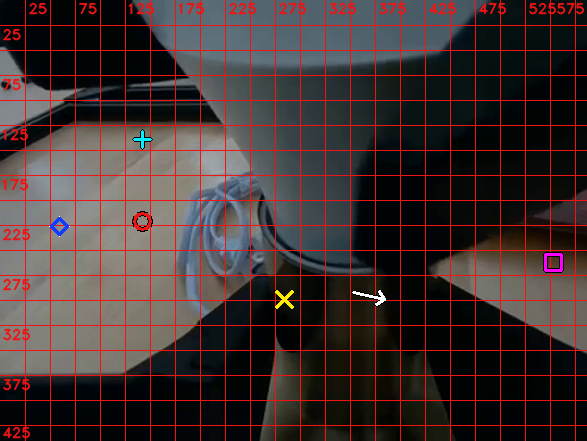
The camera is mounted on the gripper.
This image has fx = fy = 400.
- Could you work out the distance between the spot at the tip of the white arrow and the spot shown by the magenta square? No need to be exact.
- 19 centimetres
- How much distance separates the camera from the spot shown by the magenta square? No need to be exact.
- 22 centimetres
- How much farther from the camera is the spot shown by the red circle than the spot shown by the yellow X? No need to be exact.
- 22 centimetres
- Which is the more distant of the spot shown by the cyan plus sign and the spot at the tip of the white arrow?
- the spot shown by the cyan plus sign
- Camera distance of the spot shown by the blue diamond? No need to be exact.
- 31 centimetres
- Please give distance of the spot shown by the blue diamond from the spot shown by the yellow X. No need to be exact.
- 29 centimetres
